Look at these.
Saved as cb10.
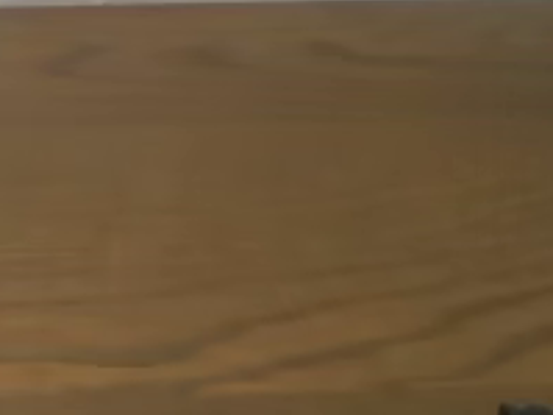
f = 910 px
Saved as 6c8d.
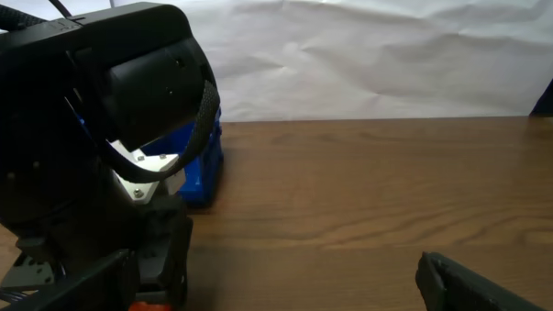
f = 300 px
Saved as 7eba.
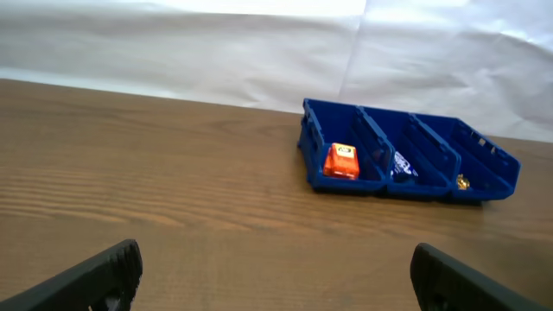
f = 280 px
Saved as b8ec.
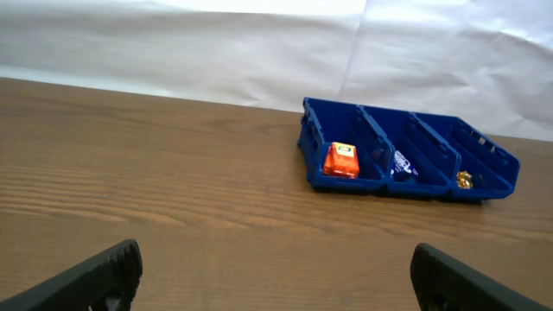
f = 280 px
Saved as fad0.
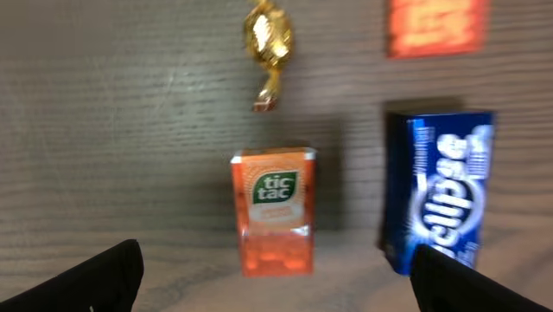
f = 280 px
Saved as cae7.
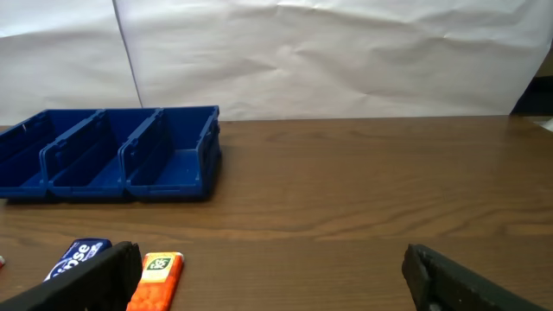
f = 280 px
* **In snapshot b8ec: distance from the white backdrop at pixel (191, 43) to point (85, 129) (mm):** 236
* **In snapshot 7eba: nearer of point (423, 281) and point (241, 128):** point (423, 281)
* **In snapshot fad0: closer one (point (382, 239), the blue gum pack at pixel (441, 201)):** blue gum pack at pixel (441, 201)
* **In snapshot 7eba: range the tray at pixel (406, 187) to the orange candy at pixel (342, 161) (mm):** 96
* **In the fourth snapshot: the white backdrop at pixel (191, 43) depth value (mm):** 522
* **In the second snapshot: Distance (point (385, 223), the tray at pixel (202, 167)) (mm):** 229
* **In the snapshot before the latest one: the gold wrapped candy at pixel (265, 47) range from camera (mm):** 114
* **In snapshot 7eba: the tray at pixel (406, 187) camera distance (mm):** 388
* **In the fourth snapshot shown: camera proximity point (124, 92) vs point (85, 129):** point (85, 129)
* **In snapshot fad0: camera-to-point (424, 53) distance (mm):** 127
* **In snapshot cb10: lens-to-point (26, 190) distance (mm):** 420
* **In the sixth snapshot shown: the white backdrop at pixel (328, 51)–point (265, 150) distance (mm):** 206
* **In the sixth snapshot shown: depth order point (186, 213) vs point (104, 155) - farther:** point (104, 155)
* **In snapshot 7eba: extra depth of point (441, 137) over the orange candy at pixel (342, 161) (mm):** 112
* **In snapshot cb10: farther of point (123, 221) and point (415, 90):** point (415, 90)
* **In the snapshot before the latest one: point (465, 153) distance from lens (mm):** 121
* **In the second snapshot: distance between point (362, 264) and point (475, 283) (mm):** 243
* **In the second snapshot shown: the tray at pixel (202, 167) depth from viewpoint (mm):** 364
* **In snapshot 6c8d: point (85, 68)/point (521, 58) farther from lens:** point (521, 58)
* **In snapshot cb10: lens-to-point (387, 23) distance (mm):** 611
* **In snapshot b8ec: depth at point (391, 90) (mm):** 586
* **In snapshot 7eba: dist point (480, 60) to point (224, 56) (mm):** 510
